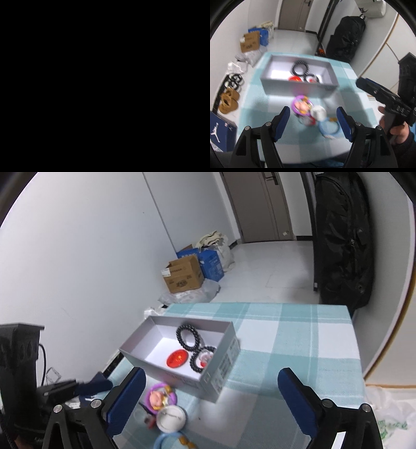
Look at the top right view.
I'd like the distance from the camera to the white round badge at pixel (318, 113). About 7.1 inches.
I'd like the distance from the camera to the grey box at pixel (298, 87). About 6.7 inches.
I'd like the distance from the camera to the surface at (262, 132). About 2.2 inches.
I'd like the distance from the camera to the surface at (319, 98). About 8.7 inches.
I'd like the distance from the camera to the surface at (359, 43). About 17.5 inches.
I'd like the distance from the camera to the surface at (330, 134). About 6.1 inches.
